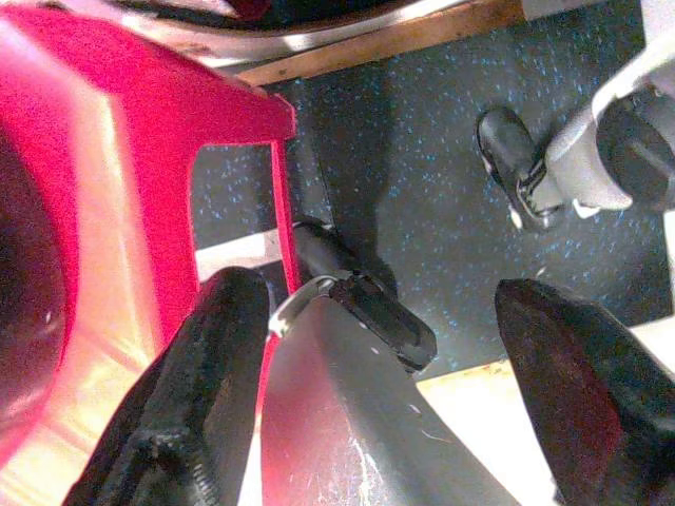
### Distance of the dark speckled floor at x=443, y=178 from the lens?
About 64 cm.

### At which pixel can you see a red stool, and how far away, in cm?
x=127, y=159, 19 cm

